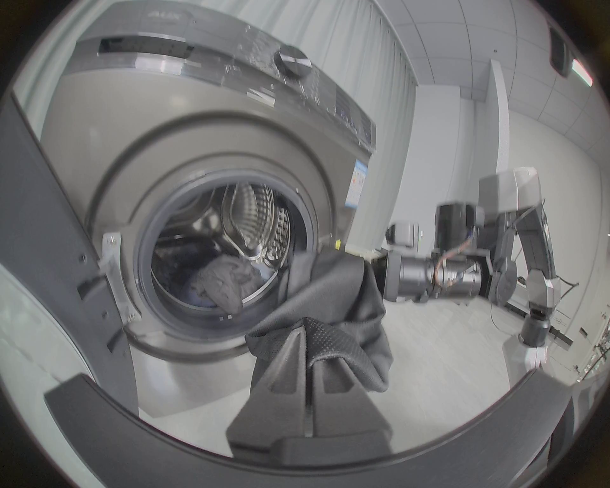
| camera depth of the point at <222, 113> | 14.9 cm |
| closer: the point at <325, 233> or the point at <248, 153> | the point at <248, 153> |
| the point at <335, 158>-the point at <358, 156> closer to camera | the point at <335, 158> |
